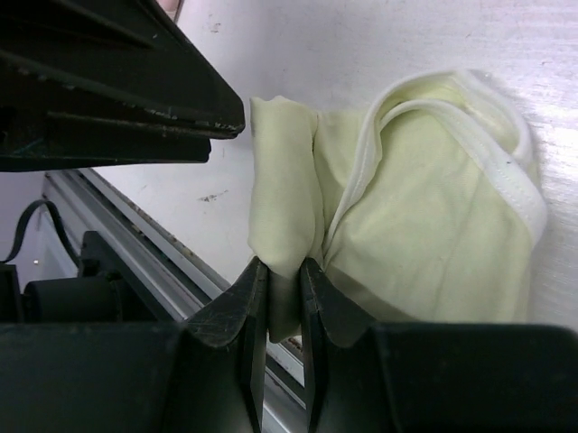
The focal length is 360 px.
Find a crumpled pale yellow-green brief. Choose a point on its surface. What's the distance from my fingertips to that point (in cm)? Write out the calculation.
Where the fingertips would meet: pixel (280, 260), depth ≈ 14.9 cm
Crumpled pale yellow-green brief: pixel (433, 234), depth ≈ 12.1 cm
Ahead = object depth - fingertip depth = 12.1 - 14.9 = -2.8 cm
Right of the fingertips ≈ 5.3 cm
Down from the fingertips ≈ -1.2 cm
Straight-line distance = sqrt(ahead^2 + right^2 + down^2) = sqrt((-2.8)^2 + 5.3^2 + (-1.2)^2) = 6.1 cm
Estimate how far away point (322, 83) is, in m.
0.159
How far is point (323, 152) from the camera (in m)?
0.150
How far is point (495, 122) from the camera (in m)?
0.111
